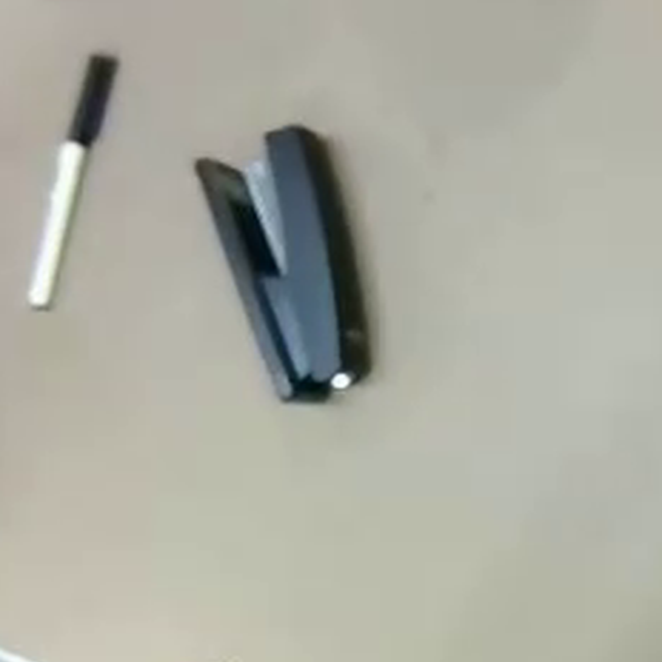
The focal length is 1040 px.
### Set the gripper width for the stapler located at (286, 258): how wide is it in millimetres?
53

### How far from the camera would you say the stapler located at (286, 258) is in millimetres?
433

